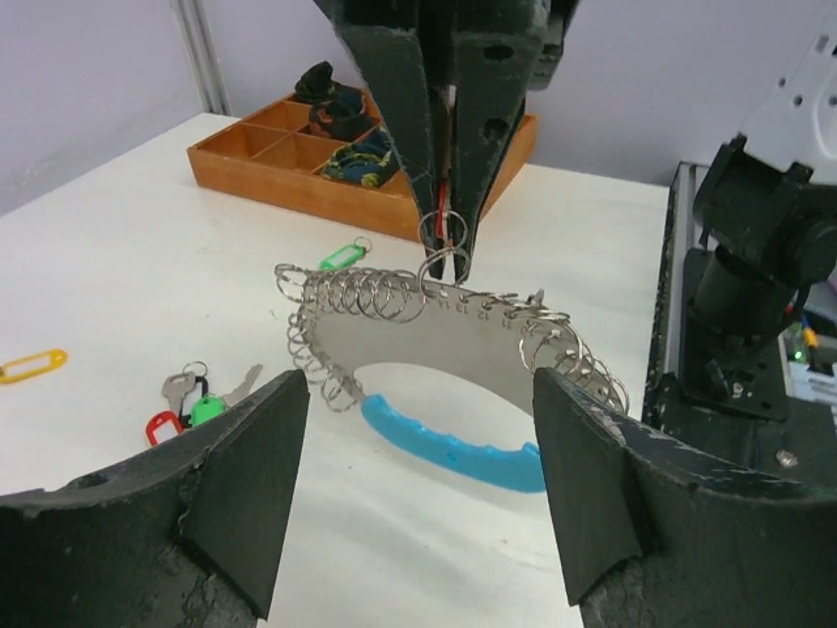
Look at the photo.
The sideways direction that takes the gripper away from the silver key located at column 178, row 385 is right.
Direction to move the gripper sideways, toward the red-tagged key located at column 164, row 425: left.
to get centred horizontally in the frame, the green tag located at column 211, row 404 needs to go right.
